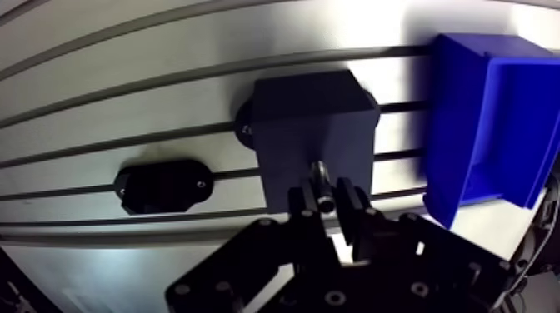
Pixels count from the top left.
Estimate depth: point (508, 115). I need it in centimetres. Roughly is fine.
Approximately 24cm

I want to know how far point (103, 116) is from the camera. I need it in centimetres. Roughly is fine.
Approximately 26cm

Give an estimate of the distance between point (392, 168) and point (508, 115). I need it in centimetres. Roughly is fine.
Approximately 13cm

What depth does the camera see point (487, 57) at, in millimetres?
Approximately 153mm

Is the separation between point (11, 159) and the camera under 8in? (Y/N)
N

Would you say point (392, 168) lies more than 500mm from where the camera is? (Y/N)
N

